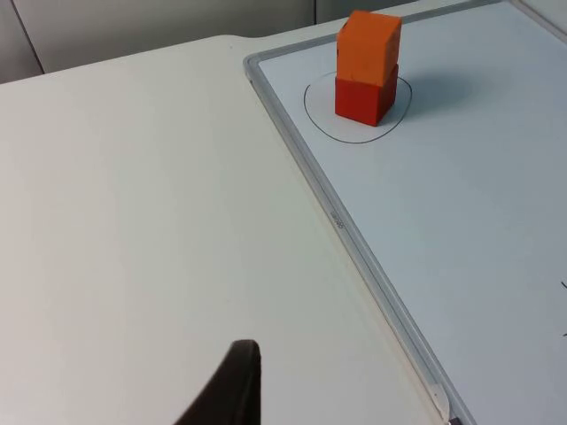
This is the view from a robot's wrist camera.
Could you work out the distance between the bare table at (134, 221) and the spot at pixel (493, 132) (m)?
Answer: I'd say 0.37 m.
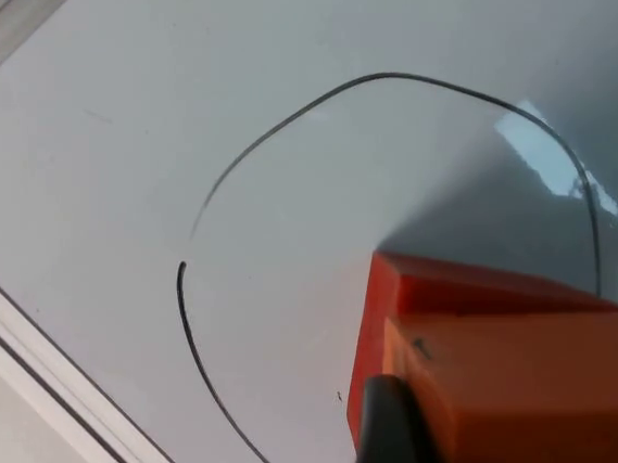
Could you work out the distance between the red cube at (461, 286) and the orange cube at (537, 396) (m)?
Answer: I'd say 0.05 m.
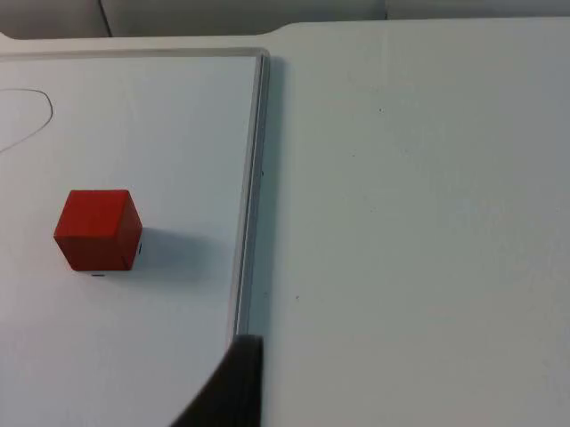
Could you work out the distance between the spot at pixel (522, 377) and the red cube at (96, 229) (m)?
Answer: I'd say 0.34 m.
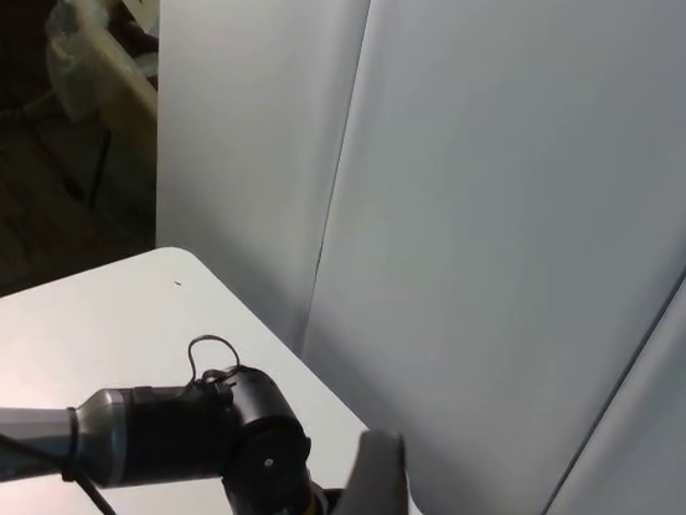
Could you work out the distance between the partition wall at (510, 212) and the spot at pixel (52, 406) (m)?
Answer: I'd say 0.53 m.
